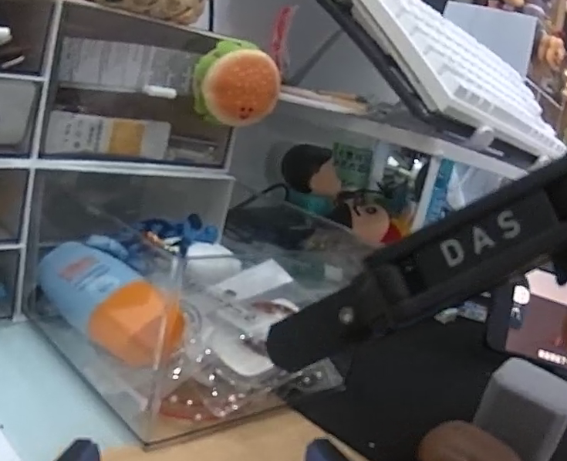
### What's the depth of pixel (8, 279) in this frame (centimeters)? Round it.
roughly 28 cm

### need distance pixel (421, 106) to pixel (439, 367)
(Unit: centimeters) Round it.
roughly 18 cm

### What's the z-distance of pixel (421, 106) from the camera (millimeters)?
roughly 368 mm

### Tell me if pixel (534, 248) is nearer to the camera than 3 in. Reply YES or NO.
NO

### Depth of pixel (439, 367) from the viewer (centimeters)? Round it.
roughly 38 cm

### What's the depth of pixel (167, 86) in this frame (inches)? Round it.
roughly 13 in

